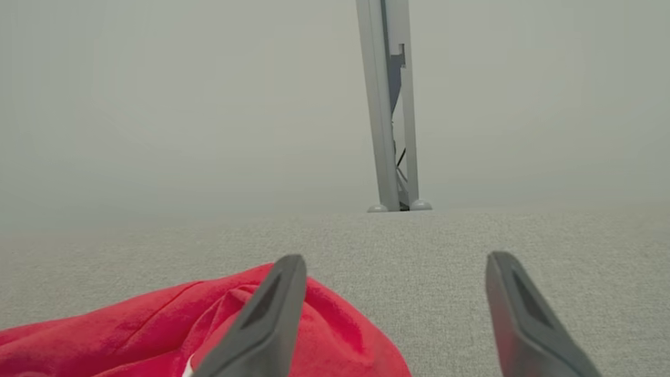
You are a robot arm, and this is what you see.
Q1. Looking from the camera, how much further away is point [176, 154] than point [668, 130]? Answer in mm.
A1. 148 mm

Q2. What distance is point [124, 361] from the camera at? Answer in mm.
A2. 255 mm

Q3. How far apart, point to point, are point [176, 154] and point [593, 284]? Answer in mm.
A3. 691 mm

